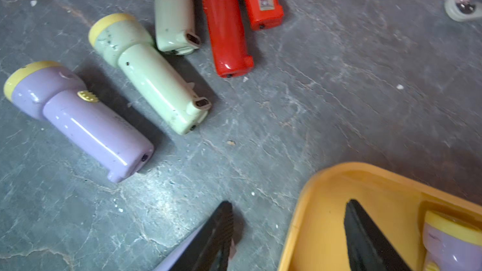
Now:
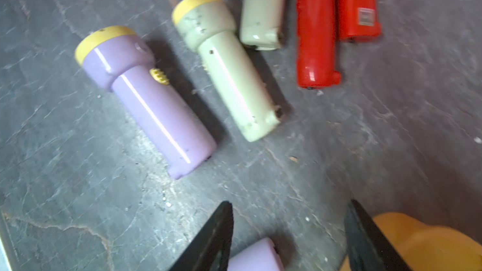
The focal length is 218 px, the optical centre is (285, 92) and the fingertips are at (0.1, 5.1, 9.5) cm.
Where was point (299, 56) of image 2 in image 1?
[213, 50]
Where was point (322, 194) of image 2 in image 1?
[263, 168]
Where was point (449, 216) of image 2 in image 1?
[385, 160]
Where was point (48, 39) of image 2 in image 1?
out of view
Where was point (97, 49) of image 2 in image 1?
[21, 84]
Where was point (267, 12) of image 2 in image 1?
[174, 18]
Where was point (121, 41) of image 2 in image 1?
[43, 73]
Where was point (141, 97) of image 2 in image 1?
[71, 117]
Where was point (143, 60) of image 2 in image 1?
[69, 86]
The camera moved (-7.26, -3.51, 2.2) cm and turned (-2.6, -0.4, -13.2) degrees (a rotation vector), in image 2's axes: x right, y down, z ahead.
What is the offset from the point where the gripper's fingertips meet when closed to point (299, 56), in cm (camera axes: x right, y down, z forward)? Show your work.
Match in image 1: (213, 50)
Lens distortion: small
Corrected for the turn = (213, 50) rotated by (2.6, 0.4, 13.2) degrees = (227, 24)
Shift in x = 227 - 299 = -72 px
Pixels from centre = 227 - 285 = -58 px
Depth = (focal length * move right - pixels from centre * move ahead) / shift = (218 * (-7.26) - (-58) * 2.2) / (-72) = (-1582.68 - (-127.6)) / (-72) = -1455.08 / (-72) = 20.2 cm
Right of the camera ≈ 1.3 cm
Down from the camera ≈ -3.1 cm
From the fingertips = (right, down, depth) - fingertips = (1.3, -3.1, 20.2) - (0.1, 5.1, 9.5) = (1.2, -8.2, 10.7) cm
Between the fingers? no
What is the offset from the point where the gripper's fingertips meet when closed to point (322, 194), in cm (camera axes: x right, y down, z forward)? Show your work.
Match in image 1: (263, 168)
Lens distortion: small
Corrected for the turn = (263, 168) rotated by (2.6, 0.4, 13.2) degrees = (249, 150)
Shift in x = 249 - 322 = -73 px
Pixels from centre = 249 - 285 = -36 px
Depth = (focal length * move right - pixels from centre * move ahead) / shift = (218 * (-7.26) - (-36) * 2.2) / (-73) = (-1582.68 - (-79.2)) / (-73) = -1503.48 / (-73) = 20.6 cm
Right of the camera ≈ 3.5 cm
Down from the camera ≈ 9.0 cm
From the fingertips = (right, down, depth) - fingertips = (3.5, 9.0, 20.6) - (0.1, 5.1, 9.5) = (3.4, 3.9, 11.1) cm
Between the fingers? no
